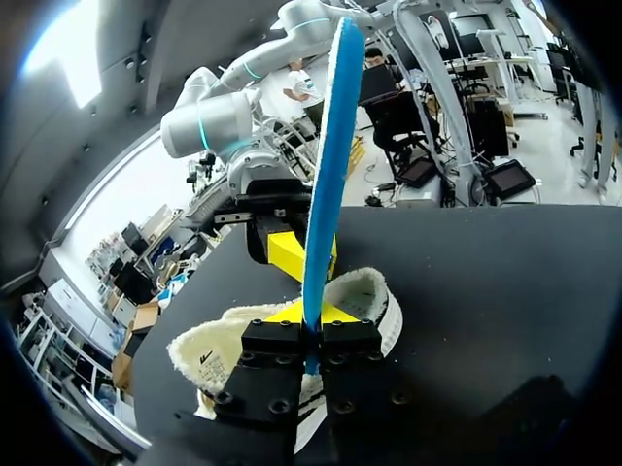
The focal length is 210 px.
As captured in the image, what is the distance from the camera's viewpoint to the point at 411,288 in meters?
0.185

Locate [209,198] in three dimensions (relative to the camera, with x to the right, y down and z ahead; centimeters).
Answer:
(-61.9, -17.4, 111.2)

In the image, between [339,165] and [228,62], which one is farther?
[228,62]

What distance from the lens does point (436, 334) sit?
0.135m

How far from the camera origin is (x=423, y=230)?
0.232 meters

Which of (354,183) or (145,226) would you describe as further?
(145,226)

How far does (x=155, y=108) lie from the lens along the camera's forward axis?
2.820 m

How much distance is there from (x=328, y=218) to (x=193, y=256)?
1.579m

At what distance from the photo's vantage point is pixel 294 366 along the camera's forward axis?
64 mm

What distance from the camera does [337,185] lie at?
0.065 m

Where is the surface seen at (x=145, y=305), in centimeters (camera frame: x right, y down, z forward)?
(-124.5, 57.9, 106.2)

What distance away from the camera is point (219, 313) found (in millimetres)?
323

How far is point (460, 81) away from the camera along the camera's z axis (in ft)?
2.577

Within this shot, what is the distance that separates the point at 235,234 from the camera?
57.7 centimetres

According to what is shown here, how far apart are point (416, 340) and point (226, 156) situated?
14.16 inches

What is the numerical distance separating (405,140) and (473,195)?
1233mm

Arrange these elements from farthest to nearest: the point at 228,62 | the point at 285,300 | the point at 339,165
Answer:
the point at 228,62
the point at 285,300
the point at 339,165

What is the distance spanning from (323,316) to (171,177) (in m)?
4.796

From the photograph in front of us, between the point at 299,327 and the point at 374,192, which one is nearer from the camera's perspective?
the point at 299,327

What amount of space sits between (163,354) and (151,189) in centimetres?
444.9

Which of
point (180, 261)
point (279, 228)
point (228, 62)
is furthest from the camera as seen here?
point (228, 62)

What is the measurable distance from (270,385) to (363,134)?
4.032 m

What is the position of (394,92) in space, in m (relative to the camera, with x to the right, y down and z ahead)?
(0.558, -0.929, 1.109)
